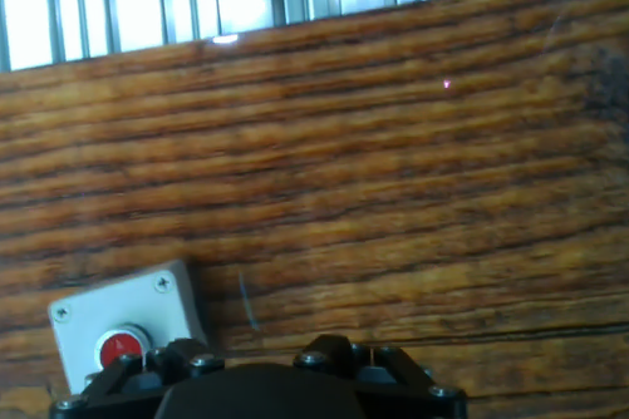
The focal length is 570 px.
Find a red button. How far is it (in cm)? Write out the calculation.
Location: (127, 343)
Edges: (99, 354), (137, 341)
Span in pixels = √((137 − 99)² + (354 − 341)²) = 40 px
Physical span ≈ 2.1 cm
Distance = focal length × physical span ÷ span in pixels = 570 × 2.1 ÷ 40 = 29.9 cm
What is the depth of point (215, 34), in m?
0.394
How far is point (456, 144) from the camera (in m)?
0.389
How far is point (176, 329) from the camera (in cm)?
31.4
